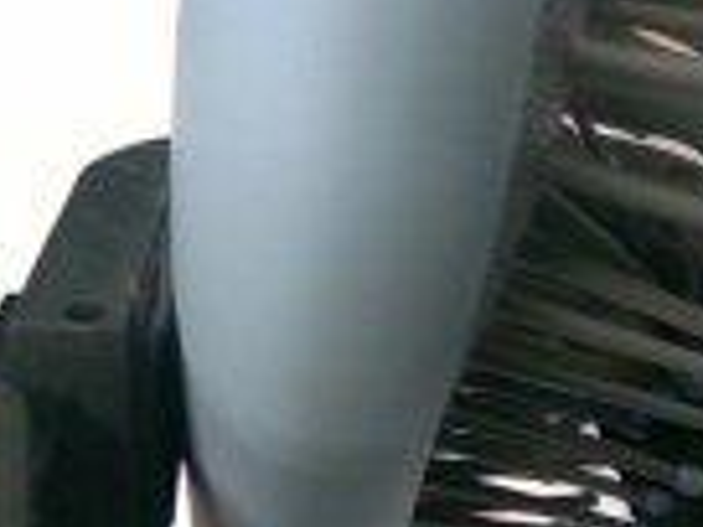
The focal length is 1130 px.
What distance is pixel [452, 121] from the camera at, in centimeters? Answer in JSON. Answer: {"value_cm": 6.0}
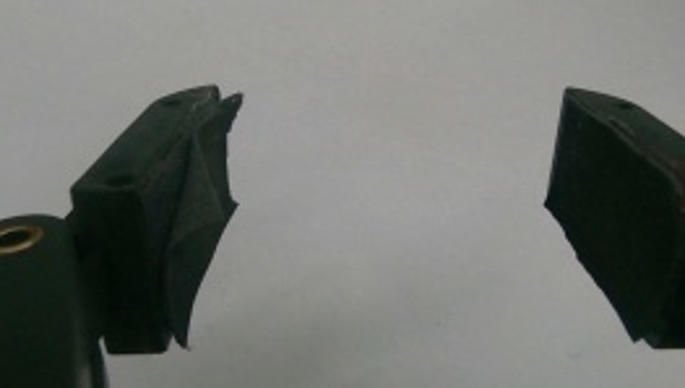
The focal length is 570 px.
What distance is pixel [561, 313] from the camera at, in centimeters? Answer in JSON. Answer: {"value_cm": 15.9}
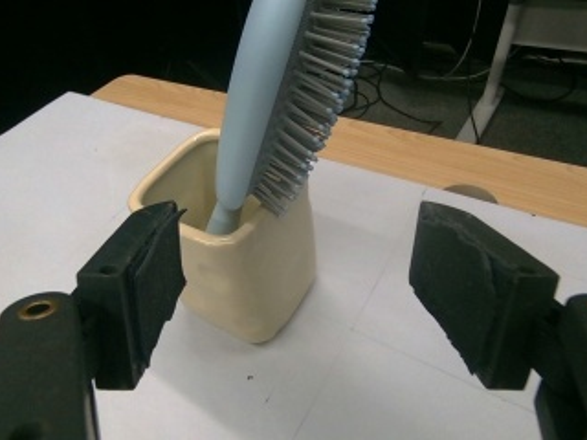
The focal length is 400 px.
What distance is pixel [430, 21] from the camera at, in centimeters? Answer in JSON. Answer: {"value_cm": 156.8}
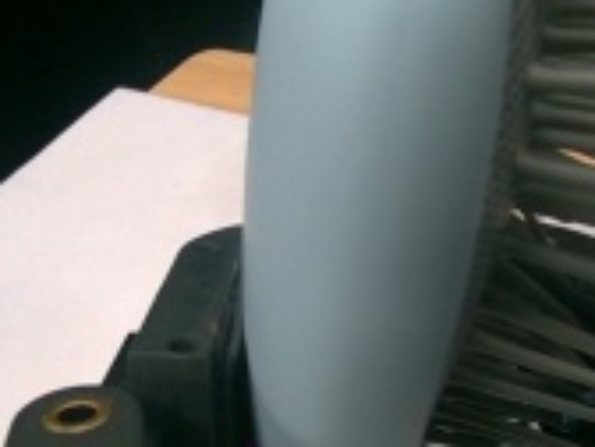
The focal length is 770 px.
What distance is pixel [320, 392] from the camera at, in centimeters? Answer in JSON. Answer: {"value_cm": 6.9}
